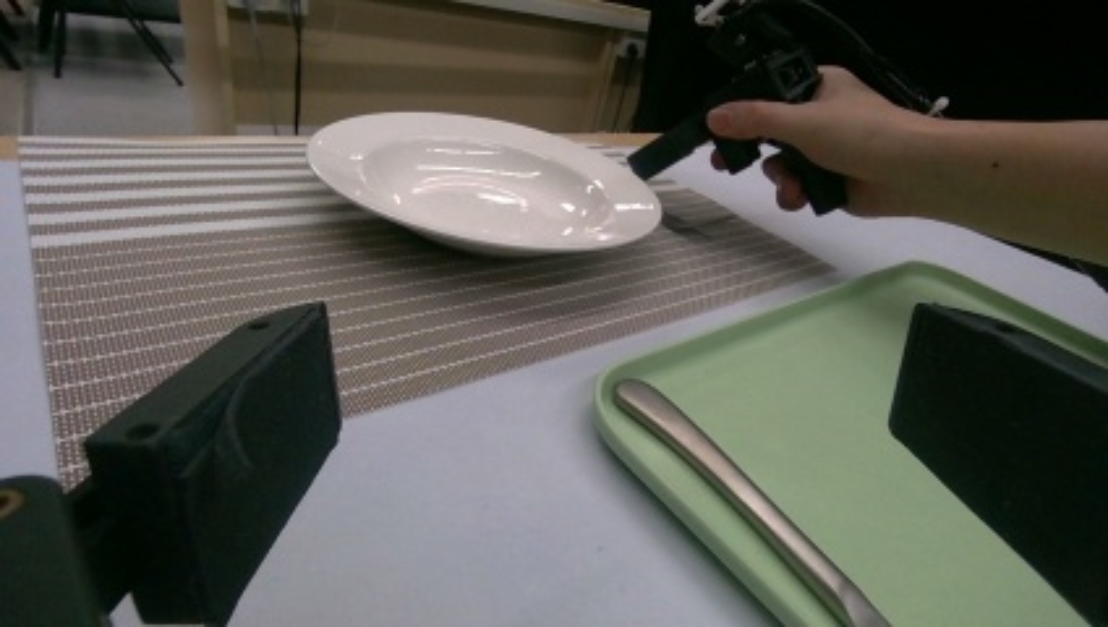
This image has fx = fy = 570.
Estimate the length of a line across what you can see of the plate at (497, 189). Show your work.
Real span: about 20.3 cm
Edge pixels: (310, 151), (659, 221)
Apparent span = sqrt((659 - 310)^2 + (221 - 151)^2) = 356 px
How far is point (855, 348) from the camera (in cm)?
32.1
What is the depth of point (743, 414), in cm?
24.9
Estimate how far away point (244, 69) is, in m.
1.356
